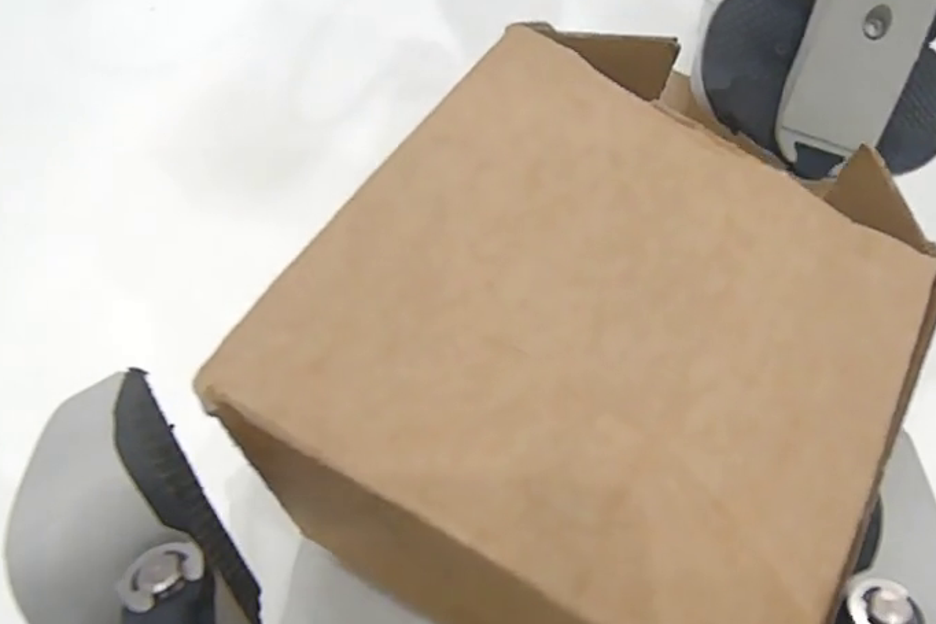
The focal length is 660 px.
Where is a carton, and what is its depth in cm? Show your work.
Position in the image: (582, 380)
Edges: (344, 207), (867, 511)
Apparent span = √((867 - 344)² + (511 - 207)²) = 605 px
True span ≈ 9.4 cm
Distance = focal length · true span / apparent span = 660 · 9.4 / 605 = 10.3 cm
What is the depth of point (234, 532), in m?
0.146
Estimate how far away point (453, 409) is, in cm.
9.3
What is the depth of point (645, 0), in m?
0.243
